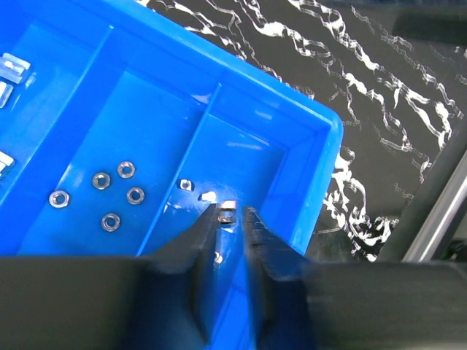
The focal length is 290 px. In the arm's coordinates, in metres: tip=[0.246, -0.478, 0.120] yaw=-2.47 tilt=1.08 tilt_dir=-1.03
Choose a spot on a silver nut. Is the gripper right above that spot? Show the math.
Silver nut: pixel (59, 198)
Spot straight below the gripper: (228, 215)
Offset right in the image ≈ -0.113 m
Offset up in the image ≈ 0.014 m
Image right, in the arm's axes = (cos(yaw), sin(yaw)) = (cos(-2.47), sin(-2.47)) = (-0.783, -0.622)
Image up, in the arm's axes = (-sin(yaw), cos(yaw)) = (0.622, -0.783)
Move = offset right × image right + offset up × image up = -0.113 × (-0.783, -0.622) + 0.014 × (0.622, -0.783) = (0.097, 0.059) m
Target = tip + move = (0.246, -0.478) + (0.097, 0.059) = (0.343, -0.419) m
Distance to move = √(0.097² + 0.059²) = 0.114 m
Lined up (within 0.02 m)? 0.114 ≥ 0.02, so no
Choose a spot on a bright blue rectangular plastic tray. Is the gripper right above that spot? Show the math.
Bright blue rectangular plastic tray: pixel (128, 87)
Spot straight below the gripper: (228, 215)
Offset right in the image ≈ -0.070 m
Offset up in the image ≈ 0.112 m
Image right, in the arm's axes = (cos(yaw), sin(yaw)) = (cos(-2.47), sin(-2.47)) = (-0.783, -0.622)
Image up, in the arm's axes = (-sin(yaw), cos(yaw)) = (0.622, -0.783)
Move = offset right × image right + offset up × image up = -0.070 × (-0.783, -0.622) + 0.112 × (0.622, -0.783) = (0.124, -0.044) m
Target = tip + move = (0.246, -0.478) + (0.124, -0.044) = (0.370, -0.522) m
Distance to move = √(0.124² + (-0.044)²) = 0.132 m
Lined up (within 0.02 m)? 0.132 ≥ 0.02, so no
